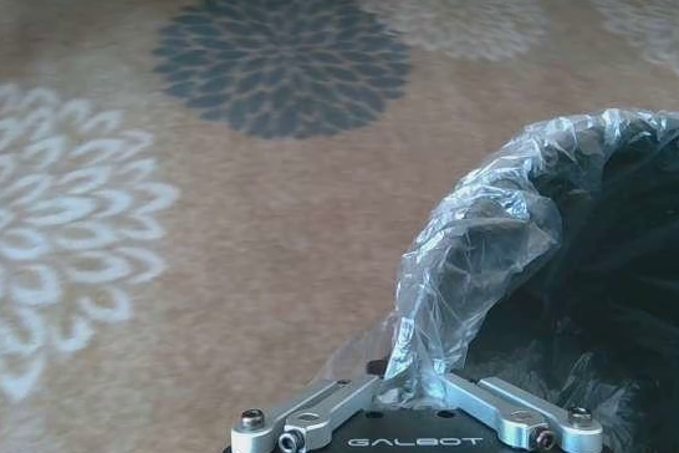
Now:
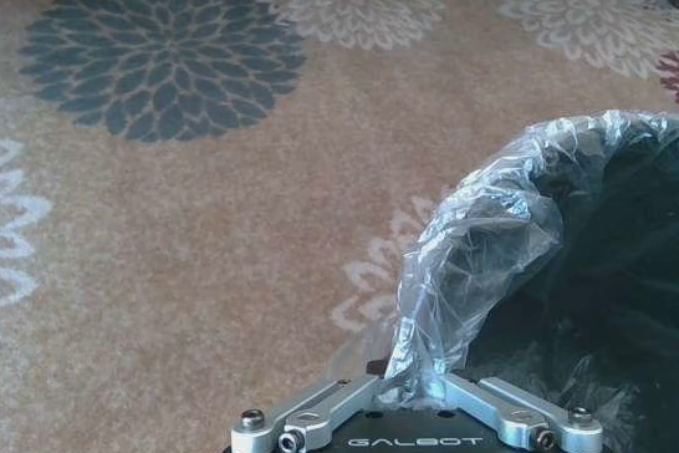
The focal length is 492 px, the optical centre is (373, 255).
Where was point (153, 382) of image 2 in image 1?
[273, 369]
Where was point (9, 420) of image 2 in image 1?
[141, 392]
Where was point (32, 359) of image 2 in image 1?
[162, 336]
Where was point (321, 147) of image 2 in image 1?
[431, 151]
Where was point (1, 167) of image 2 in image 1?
[135, 156]
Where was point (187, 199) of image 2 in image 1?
[304, 194]
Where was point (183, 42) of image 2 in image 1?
[298, 48]
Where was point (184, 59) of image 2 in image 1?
[299, 63]
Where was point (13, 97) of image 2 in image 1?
[145, 93]
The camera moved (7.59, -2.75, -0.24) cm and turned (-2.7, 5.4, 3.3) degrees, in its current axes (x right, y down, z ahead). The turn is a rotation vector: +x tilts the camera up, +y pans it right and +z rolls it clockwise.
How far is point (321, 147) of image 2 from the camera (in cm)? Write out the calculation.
Match in image 1: (431, 151)
Lens distortion: small
With the camera's turn undone = (431, 151) rotated by (2.7, -5.4, -3.3) degrees = (378, 125)
Parallax in x = 378 − 321 = 57 px
Pixels from centre = 378 − 373 = 5 px
Depth = (focal length × move right − pixels from centre × move ahead) ÷ parallax = (492 × 7.59 − 5 × (-0.24)) ÷ 57 = (3734.28 − (-1.2)) ÷ 57 = 3735.48 ÷ 57 = 65.5 cm
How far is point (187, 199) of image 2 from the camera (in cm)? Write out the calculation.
Match in image 1: (304, 194)
Lens distortion: small
With the camera's turn undone = (304, 194) rotated by (2.7, -5.4, -3.3) degrees = (251, 175)
Parallax in x = 251 − 187 = 64 px
Pixels from centre = 251 − 373 = -122 px
Depth = (focal length × move right − pixels from centre × move ahead) ÷ parallax = (492 × 7.59 − (-122) × (-0.24)) ÷ 64 = (3734.28 − 29.28) ÷ 64 = 3705 ÷ 64 = 57.9 cm
